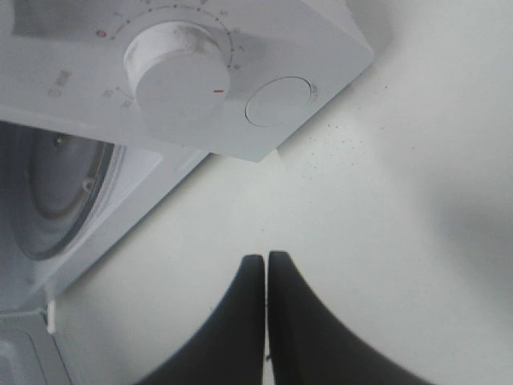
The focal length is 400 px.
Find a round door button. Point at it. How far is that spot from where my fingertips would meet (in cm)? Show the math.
Where the fingertips would meet: at (257, 282), depth: about 12.0 cm
Round door button: at (282, 98), depth: about 18.9 cm
Ahead = object depth - fingertip depth = 18.9 - 12.0 = 6.9 cm
Right of the fingertips: about 1.2 cm
Down from the fingertips: about -6.9 cm
Total distance = sqrt(ahead^2 + right^2 + down^2) = sqrt(6.9^2 + 1.2^2 + (-6.9)^2) = 9.8 cm
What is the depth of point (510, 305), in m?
0.148
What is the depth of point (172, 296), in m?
0.291
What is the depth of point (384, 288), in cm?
18.3
